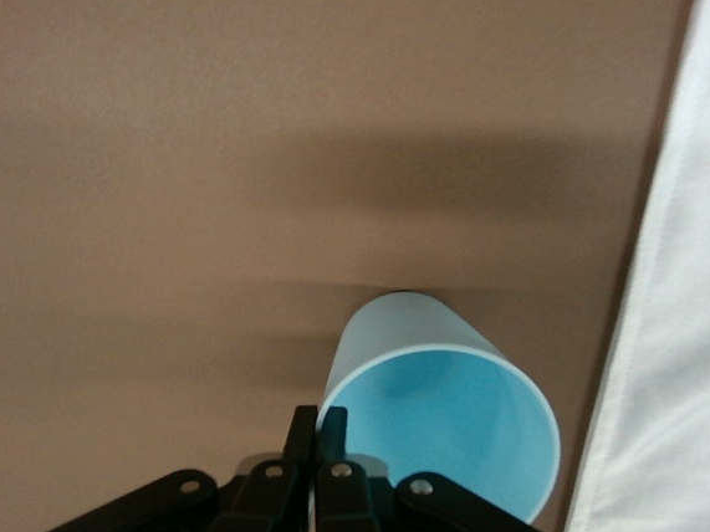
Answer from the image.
### Is the spot at pixel column 570, row 44 in front of the spot at pixel column 249, row 367, as seen from the camera?
a) Yes
b) No
a)

### How far into the scene is the blue cup located at column 445, row 417, counting from the camera?
a) 0.403 meters
b) 0.210 meters
c) 0.776 meters
b)

### Give me the depth of the spot at pixel column 236, row 216.
a) 0.206 meters
b) 0.405 meters
a)

### Kindly provide the distance between the blue cup located at column 445, row 417 and the spot at pixel column 405, row 440.
a) 0.041 meters
b) 0.010 meters
c) 0.020 meters
c)

### Report the depth value at the spot at pixel column 260, row 76.
a) 0.192 meters
b) 0.458 meters
c) 0.296 meters
a)

